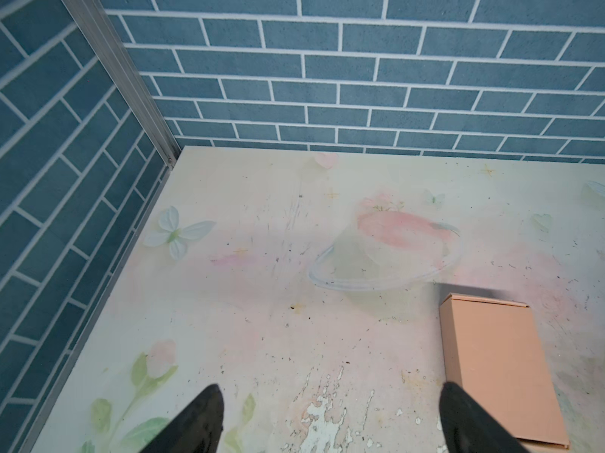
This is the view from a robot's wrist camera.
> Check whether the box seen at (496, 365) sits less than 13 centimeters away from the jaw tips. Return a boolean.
False
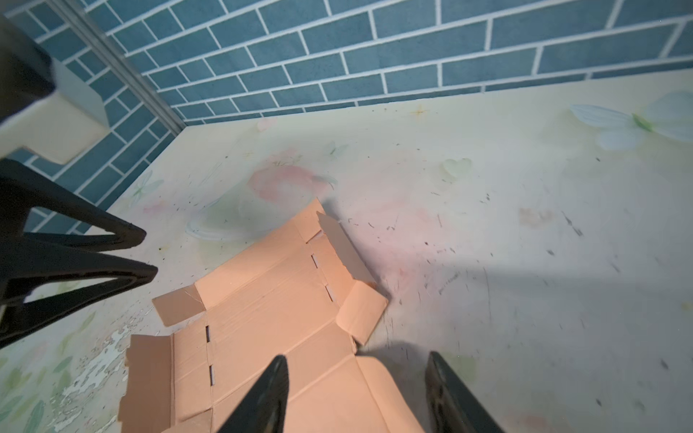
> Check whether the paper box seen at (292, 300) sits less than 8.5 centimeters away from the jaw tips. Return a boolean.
False
